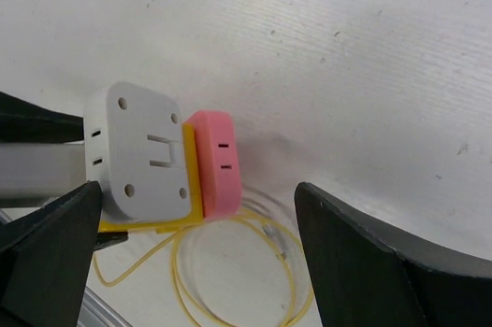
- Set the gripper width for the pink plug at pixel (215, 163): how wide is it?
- approx. 1 inch
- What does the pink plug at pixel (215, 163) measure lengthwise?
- approx. 2 inches
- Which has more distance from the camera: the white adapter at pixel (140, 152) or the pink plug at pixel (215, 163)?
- the pink plug
